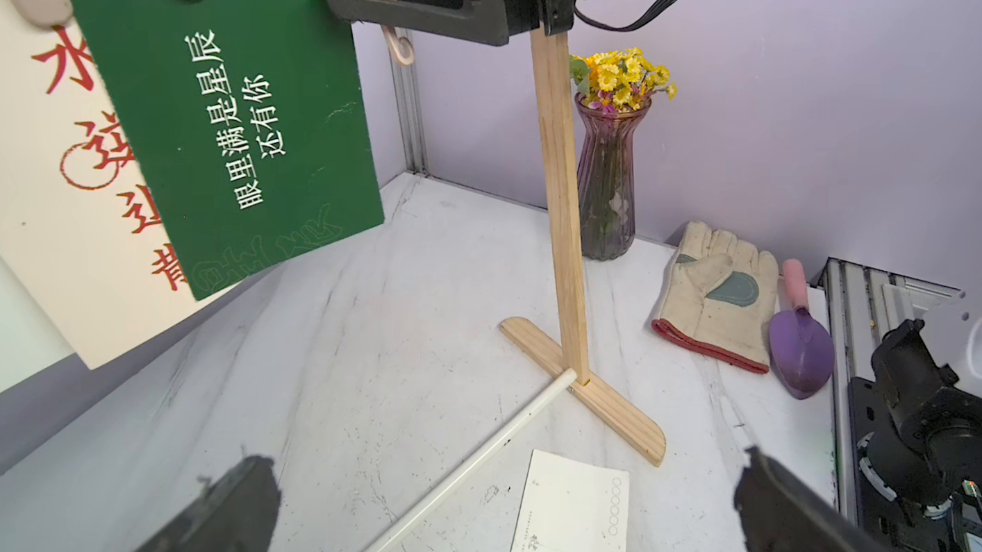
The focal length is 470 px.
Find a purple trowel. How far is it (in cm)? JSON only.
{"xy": [801, 341], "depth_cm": 53.3}
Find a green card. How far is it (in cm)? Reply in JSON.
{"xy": [231, 72], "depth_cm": 19.4}
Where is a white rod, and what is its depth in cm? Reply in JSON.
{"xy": [403, 526], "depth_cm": 40.3}
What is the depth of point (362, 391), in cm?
51.4
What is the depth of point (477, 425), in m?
0.482
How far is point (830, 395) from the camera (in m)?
0.502
